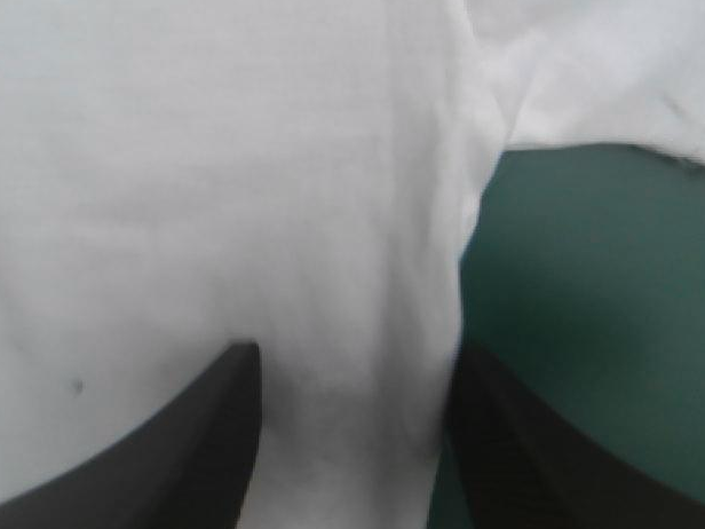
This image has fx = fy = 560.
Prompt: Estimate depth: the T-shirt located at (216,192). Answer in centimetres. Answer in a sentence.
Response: The camera sees the T-shirt located at (216,192) at a depth of 12.3 cm.

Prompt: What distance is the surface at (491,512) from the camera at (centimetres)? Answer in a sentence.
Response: From the viewpoint of this photo, the surface at (491,512) is 9.7 cm away.

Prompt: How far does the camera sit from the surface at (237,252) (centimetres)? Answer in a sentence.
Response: The surface at (237,252) lies at roughly 12.5 cm from the camera.

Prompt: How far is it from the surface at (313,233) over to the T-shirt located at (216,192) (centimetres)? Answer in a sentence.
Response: The T-shirt located at (216,192) lies at a distance from the surface at (313,233) of about 2.3 cm.

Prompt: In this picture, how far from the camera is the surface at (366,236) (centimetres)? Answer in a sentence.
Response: From the lens, the surface at (366,236) is about 12.2 cm away.

